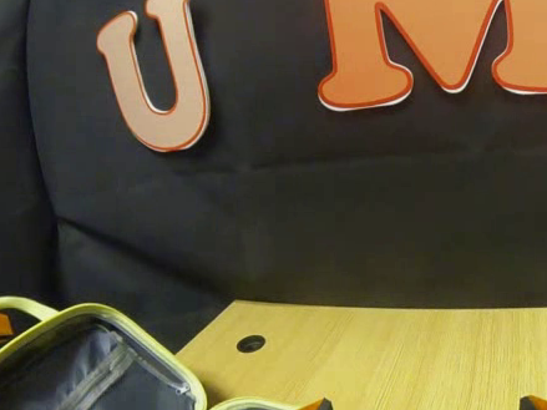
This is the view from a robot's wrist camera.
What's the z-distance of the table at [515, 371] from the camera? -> Roughly 41.6 cm
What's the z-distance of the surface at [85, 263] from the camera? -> Roughly 80.2 cm
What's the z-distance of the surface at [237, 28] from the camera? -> Roughly 51.0 cm
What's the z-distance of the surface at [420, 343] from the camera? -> Roughly 54.2 cm
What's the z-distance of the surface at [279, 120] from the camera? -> Roughly 54.6 cm
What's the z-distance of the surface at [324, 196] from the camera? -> Roughly 57.6 cm
